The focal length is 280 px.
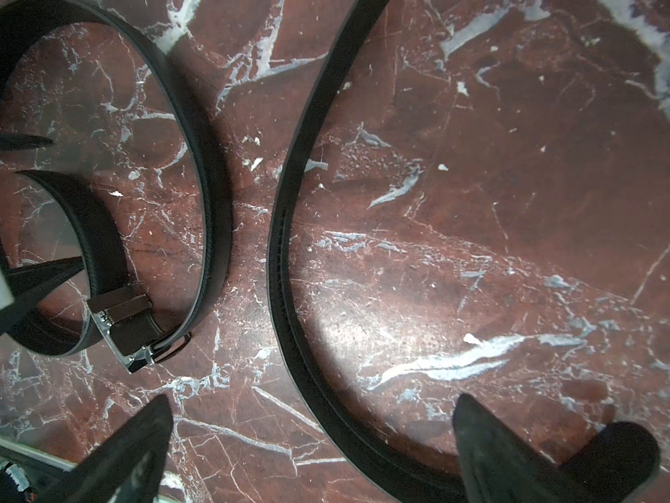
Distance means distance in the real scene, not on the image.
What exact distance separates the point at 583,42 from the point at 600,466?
0.692 ft

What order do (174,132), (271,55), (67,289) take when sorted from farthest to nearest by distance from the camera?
(67,289), (174,132), (271,55)

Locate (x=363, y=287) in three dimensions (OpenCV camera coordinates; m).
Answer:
(0.019, 0.023, 0.198)

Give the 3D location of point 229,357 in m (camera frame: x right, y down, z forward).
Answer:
(-0.091, 0.084, 0.236)

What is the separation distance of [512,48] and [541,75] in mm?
20

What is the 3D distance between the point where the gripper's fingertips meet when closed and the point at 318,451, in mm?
170

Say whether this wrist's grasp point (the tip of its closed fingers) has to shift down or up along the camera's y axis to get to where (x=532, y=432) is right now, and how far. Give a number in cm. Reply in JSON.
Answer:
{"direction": "down", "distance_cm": 5.5}

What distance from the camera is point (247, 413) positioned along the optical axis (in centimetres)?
24.2

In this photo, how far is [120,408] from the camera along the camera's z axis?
28.2 centimetres

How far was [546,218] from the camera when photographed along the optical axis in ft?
0.55

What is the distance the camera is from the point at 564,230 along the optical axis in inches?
6.52

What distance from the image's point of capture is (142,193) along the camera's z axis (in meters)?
0.23

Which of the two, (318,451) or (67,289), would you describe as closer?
(318,451)

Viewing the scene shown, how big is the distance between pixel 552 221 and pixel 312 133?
14.5 cm

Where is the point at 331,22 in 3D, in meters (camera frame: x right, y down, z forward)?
(-0.003, -0.132, 0.173)

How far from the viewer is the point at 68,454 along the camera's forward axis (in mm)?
320

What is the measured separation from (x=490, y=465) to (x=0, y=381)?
55.4 cm

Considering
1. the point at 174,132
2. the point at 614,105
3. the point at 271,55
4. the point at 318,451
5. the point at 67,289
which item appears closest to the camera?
the point at 614,105

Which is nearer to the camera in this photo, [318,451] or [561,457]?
[561,457]

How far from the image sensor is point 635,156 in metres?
0.15

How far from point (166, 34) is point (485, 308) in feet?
0.93

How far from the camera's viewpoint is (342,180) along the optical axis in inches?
7.40

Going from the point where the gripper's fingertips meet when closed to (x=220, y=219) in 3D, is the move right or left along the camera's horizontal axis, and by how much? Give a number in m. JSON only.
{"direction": "left", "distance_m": 0.075}

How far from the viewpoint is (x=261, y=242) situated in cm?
21.0

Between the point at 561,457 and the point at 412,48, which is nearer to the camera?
the point at 412,48

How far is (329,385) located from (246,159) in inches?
6.69

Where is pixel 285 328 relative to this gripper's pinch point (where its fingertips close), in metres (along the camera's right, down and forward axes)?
(-0.027, 0.000, 0.099)
